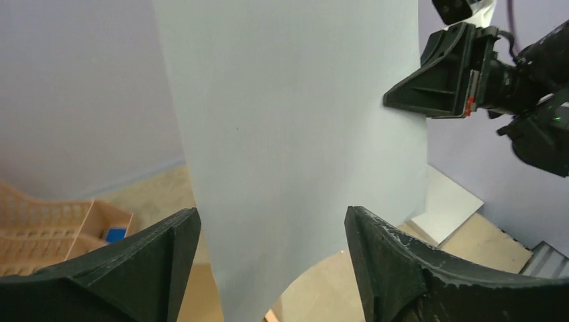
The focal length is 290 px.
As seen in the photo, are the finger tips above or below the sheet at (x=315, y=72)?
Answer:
Below
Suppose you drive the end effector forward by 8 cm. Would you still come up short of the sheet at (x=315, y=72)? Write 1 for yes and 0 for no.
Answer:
1
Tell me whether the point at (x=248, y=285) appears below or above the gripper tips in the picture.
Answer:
Below
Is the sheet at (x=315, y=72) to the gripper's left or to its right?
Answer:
Right
